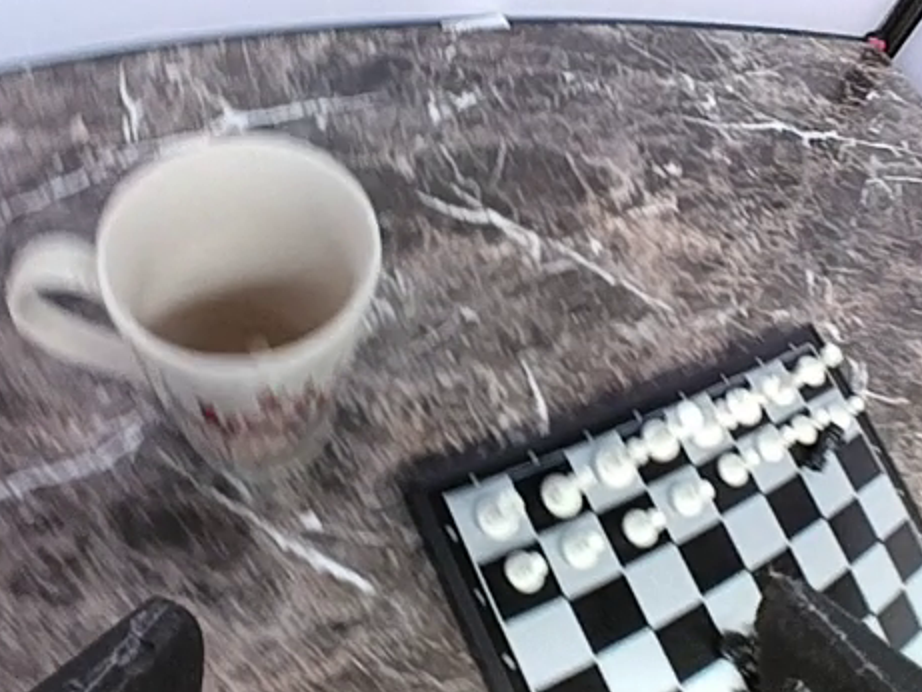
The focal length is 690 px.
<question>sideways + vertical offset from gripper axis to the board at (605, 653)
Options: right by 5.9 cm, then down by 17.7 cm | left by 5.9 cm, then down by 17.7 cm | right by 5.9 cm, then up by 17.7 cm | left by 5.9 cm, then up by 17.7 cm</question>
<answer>right by 5.9 cm, then down by 17.7 cm</answer>
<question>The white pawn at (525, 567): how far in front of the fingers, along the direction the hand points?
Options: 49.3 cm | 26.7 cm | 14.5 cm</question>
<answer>14.5 cm</answer>
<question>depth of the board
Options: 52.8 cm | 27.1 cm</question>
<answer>27.1 cm</answer>
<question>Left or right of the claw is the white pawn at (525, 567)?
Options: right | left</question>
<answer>right</answer>
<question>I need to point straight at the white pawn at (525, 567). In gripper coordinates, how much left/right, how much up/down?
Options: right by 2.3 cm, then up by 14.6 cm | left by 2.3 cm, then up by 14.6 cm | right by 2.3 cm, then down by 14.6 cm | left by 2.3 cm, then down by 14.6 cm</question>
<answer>right by 2.3 cm, then down by 14.6 cm</answer>
